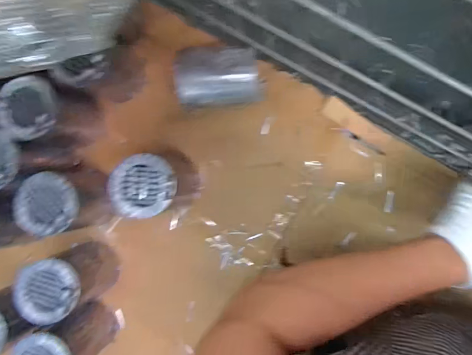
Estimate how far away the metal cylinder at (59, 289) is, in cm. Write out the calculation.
Edges: (13, 304), (119, 261)
Real size ≈ 17.3 cm
Size in pixels = √((119 − 13)² + (304 − 261)²) = 114 px
Focal length ≈ 330 px
Depth = focal length × real size / size in pixels = 330 × 17.3 / 114 = 50.1 cm
